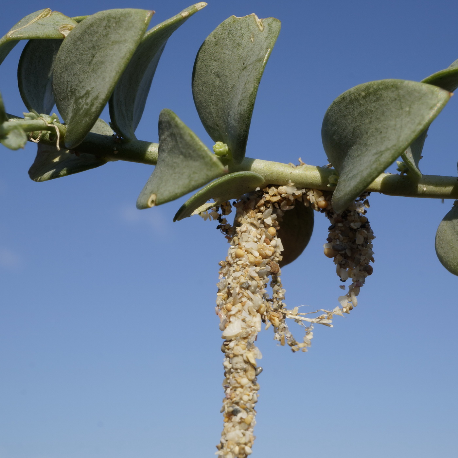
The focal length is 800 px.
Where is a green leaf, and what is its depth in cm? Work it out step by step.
Position in the image: (232, 77)
Edge pixels: (218, 140), (246, 17)
Size in the image = √((246 - 218)² + (140 - 17)²) = 126 px
True size ≈ 1.4 cm
Distance = focal length × true size / size in the image = 800 × 1.4 / 126 = 8.9 cm
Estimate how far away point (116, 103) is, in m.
0.09
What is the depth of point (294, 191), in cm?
9.1
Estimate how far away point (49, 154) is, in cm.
9.3
